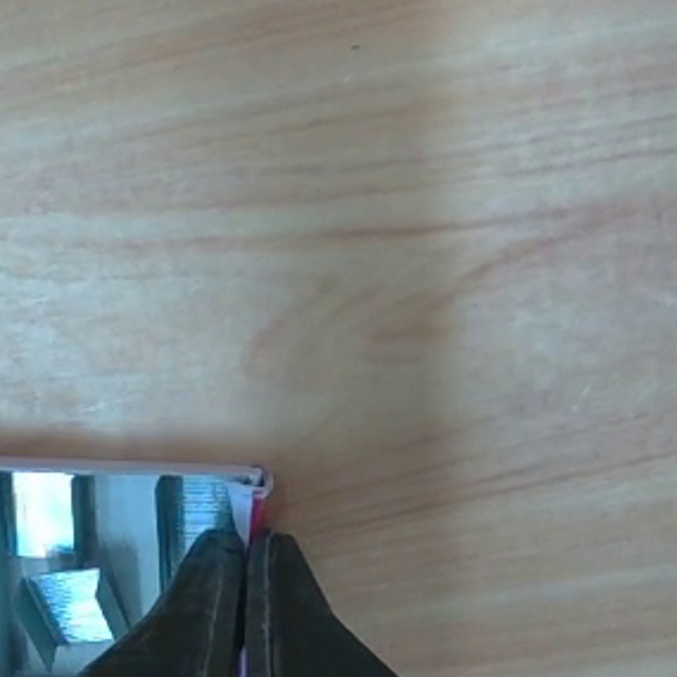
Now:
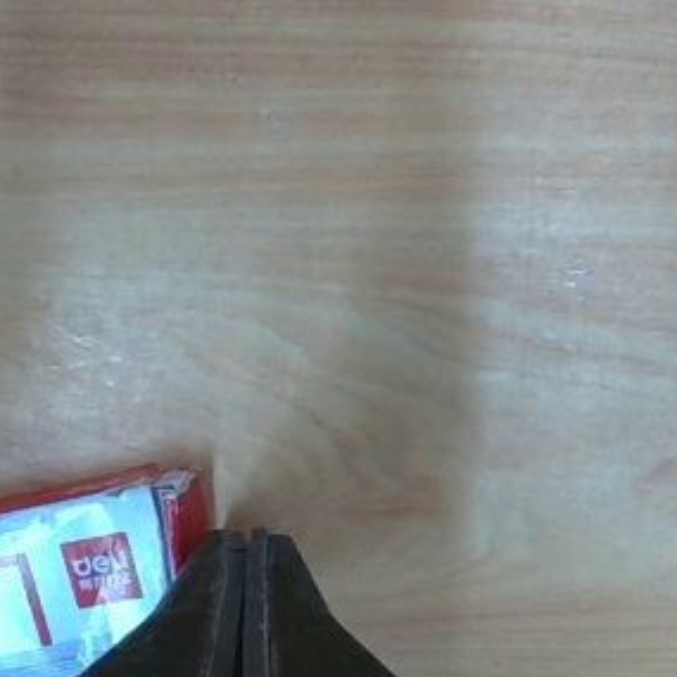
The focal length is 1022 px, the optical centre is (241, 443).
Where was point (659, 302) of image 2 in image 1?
[207, 179]
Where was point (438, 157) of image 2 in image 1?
out of view
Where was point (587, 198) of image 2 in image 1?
[109, 94]
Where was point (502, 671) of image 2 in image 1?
hidden
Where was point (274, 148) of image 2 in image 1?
out of view
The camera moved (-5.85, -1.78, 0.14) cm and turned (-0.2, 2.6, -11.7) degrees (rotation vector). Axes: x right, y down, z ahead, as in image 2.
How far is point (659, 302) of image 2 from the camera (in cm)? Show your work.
Match in image 1: (207, 179)
Lens distortion: small
With the camera's turn undone = (207, 179) rotated by (0.2, -2.6, 11.7) degrees = (216, 169)
Shift in x = 216 - 659 = -443 px
Pixels from centre = 216 - 241 = -25 px
Depth = (focal length × move right - pixels from centre × move ahead) / shift = (1022 × (-5.85) - (-25) × 0.14) / (-443) = (-5978.7 - (-3.5)) / (-443) = -5975.2 / (-443) = 13.5 cm
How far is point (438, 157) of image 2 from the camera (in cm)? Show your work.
Match in image 1: out of view, so can't triangulate
Depth ≈ 13.3 cm
